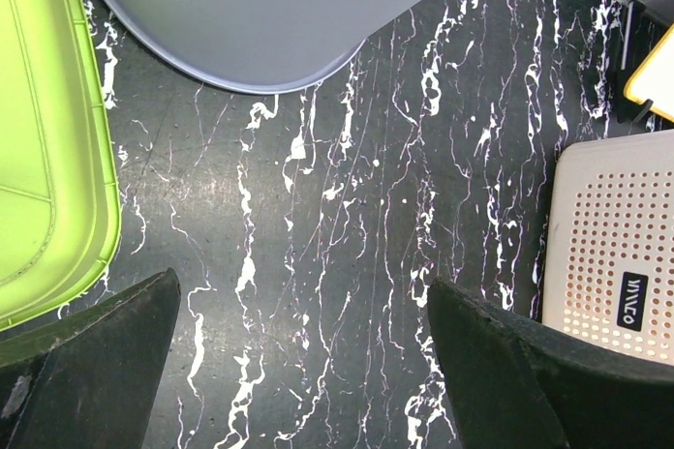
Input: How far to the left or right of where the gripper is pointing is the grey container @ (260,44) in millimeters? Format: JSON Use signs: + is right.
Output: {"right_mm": -27}
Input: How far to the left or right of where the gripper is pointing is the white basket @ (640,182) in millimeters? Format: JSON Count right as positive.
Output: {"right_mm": 337}
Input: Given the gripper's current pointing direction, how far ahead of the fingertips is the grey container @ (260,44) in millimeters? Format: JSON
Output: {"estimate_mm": 168}
